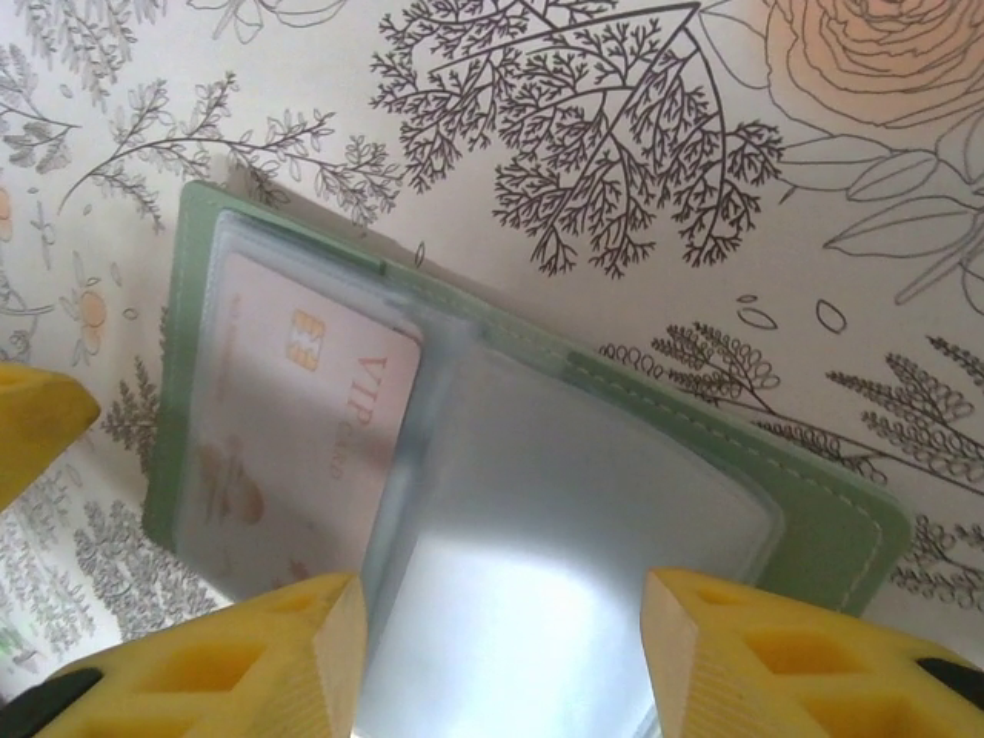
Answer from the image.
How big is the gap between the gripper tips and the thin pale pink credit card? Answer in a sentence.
From the end effector fingertips to the thin pale pink credit card it is 6.3 cm.

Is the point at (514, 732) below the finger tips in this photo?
Yes.

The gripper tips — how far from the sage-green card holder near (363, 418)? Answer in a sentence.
The gap from the gripper tips to the sage-green card holder is around 4.8 cm.

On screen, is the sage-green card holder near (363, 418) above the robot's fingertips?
Yes.

